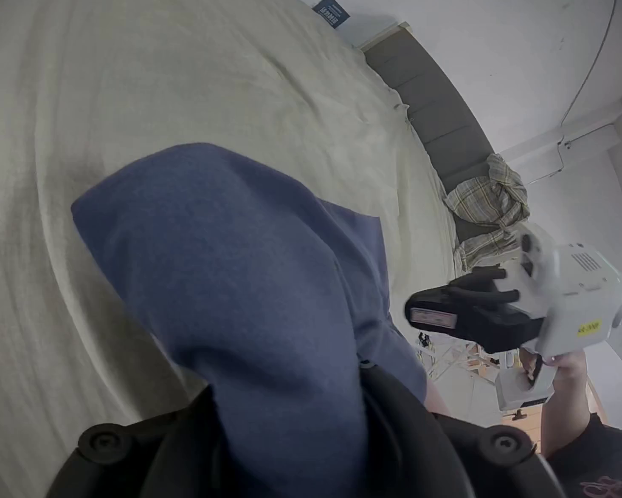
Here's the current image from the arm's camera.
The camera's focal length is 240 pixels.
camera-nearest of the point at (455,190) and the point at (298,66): The point at (298,66).
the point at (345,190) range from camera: 26 centimeters.
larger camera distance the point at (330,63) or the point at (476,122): The point at (476,122).
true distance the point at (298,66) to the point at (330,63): 19 centimeters.
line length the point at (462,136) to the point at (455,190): 23 centimeters.
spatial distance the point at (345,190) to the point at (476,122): 85 centimeters.
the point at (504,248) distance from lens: 64 centimeters.
